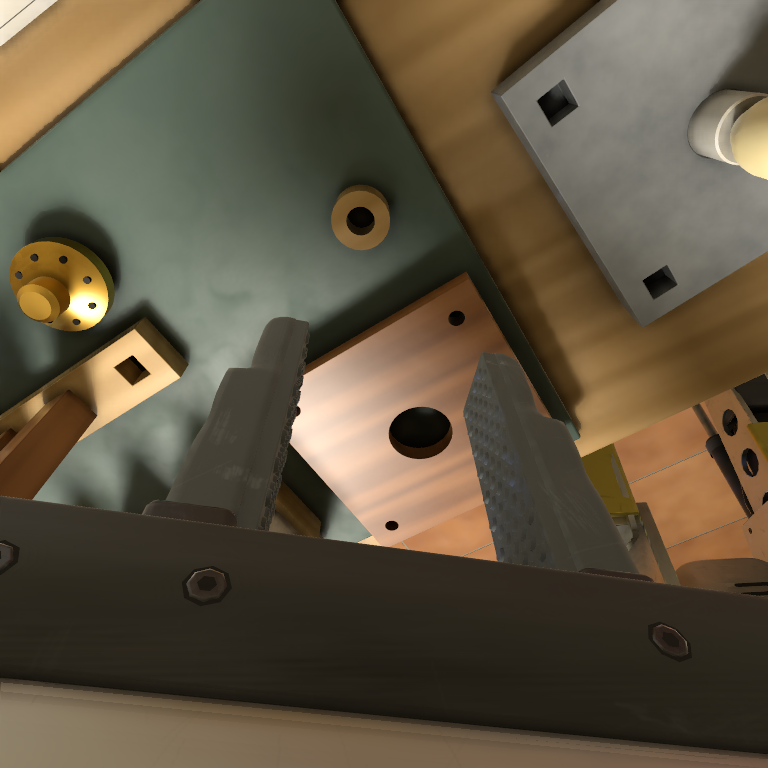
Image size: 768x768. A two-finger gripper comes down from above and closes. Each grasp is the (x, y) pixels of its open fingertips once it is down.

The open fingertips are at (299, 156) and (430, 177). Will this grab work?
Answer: No

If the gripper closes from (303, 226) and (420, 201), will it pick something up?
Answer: Yes

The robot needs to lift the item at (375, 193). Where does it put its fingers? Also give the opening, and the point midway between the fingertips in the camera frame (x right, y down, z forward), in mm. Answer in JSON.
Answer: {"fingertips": [[314, 208], [409, 221]], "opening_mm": 53, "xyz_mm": [-12, -95, 316]}

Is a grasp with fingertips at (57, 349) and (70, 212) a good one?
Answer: Yes

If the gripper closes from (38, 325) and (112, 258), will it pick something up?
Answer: Yes

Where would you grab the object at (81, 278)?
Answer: [[16, 321], [117, 243]]

